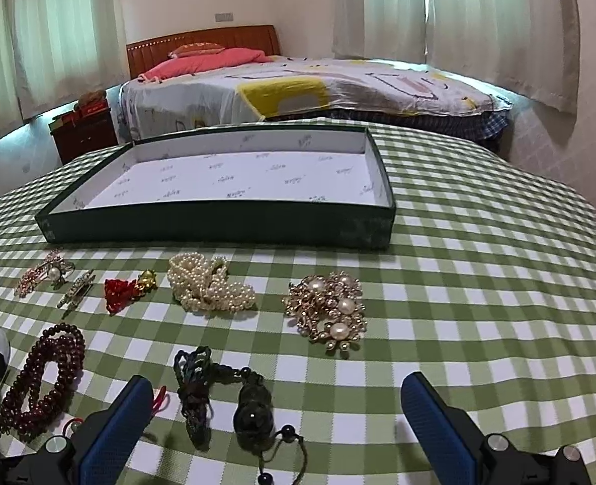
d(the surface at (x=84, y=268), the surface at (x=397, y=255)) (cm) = 24.5
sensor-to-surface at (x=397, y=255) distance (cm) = 21.0
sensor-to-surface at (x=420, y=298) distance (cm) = 17.5
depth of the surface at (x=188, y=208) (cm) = 20.6
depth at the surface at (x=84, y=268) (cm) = 20.9
